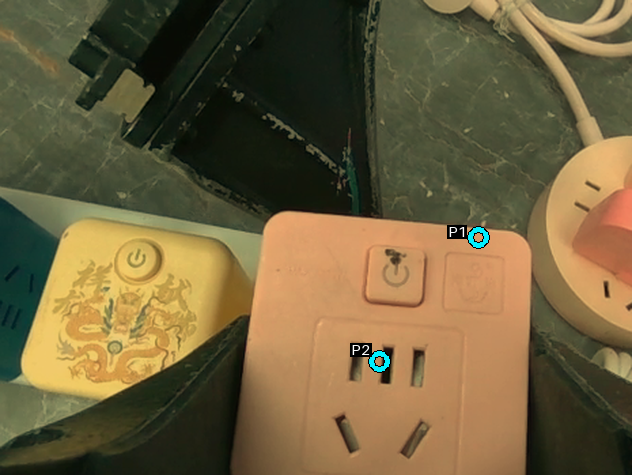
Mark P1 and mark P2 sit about 1.3 in from each other.
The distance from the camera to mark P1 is 4.8 in.
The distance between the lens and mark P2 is 4.6 in.
